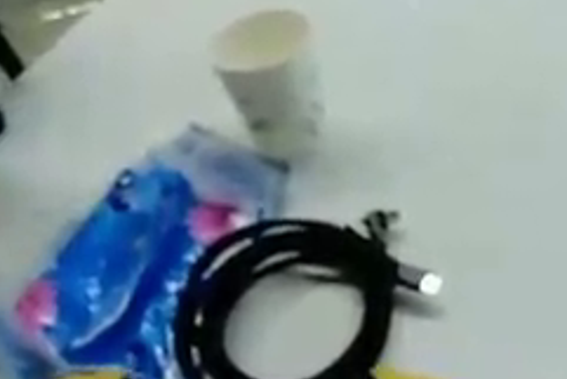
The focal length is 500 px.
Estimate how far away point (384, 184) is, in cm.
28.0
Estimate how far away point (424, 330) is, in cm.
20.6
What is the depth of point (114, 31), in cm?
63.3
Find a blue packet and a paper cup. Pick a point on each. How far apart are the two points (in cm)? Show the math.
Blue packet: pixel (95, 311), depth ≈ 24.2 cm
Paper cup: pixel (262, 52), depth ≈ 28.5 cm
Offset in the image plane ≈ 16.5 cm
Depth offset = 28.5 - 24.2 = 4.3 cm
Total distance = sqrt(offset in the image plane^2 + depth offset^2) = sqrt(16.5^2 + 4.3^2) = 17.1 cm
